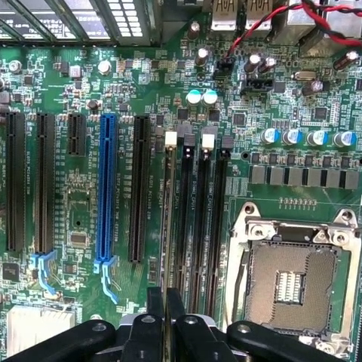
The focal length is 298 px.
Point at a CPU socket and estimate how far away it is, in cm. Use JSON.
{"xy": [290, 282], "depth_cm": 18.4}
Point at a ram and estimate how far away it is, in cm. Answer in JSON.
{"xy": [168, 219], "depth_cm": 18.7}
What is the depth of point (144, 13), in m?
0.141
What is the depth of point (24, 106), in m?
0.193
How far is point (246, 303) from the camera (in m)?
0.187
